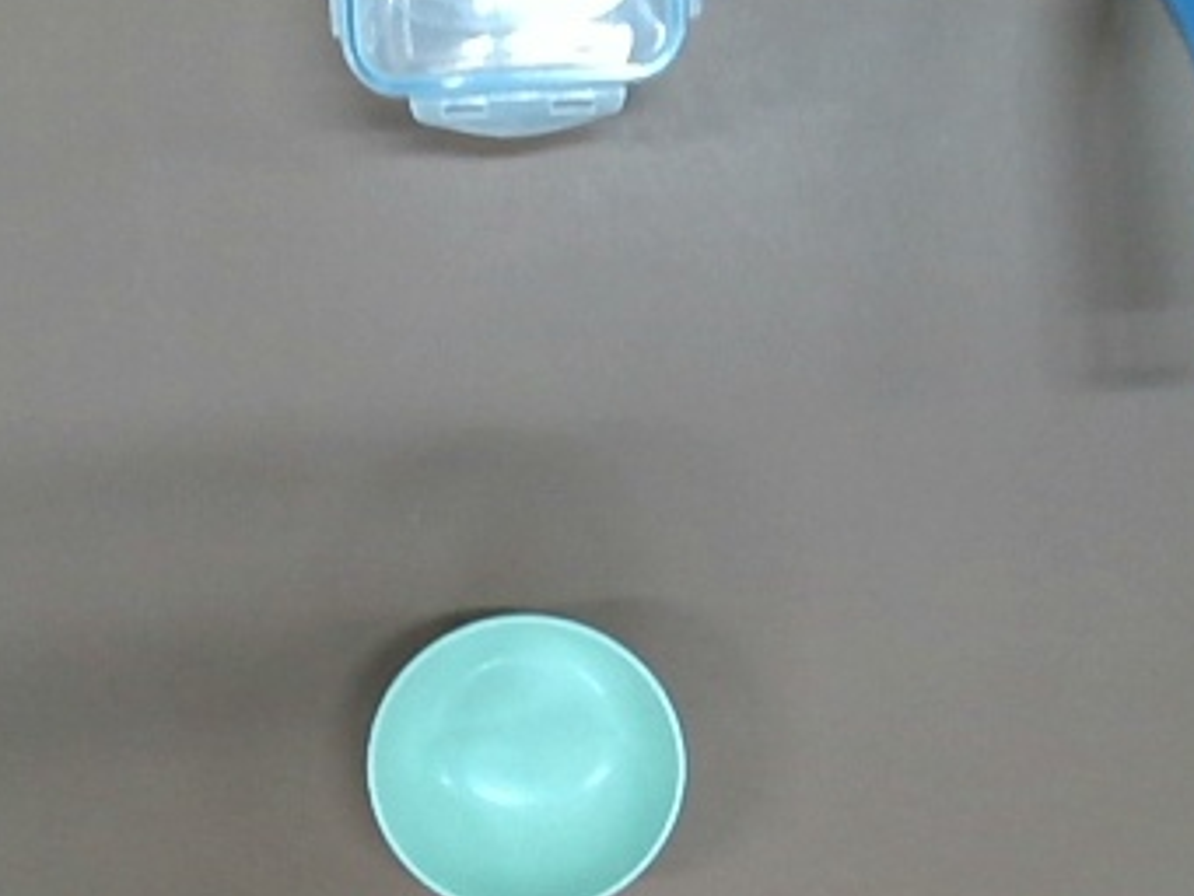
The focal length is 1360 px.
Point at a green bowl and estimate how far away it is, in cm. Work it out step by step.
Position in the image: (523, 740)
Edges: (417, 657), (635, 874)
Size in pixels = √((635 - 417)² + (874 - 657)²) = 308 px
Real size ≈ 13.2 cm
Distance = focal length · real size / size in pixels = 1360 · 13.2 / 308 = 58.3 cm
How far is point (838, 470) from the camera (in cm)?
59.8
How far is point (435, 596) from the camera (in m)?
0.61
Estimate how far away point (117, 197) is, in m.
0.58
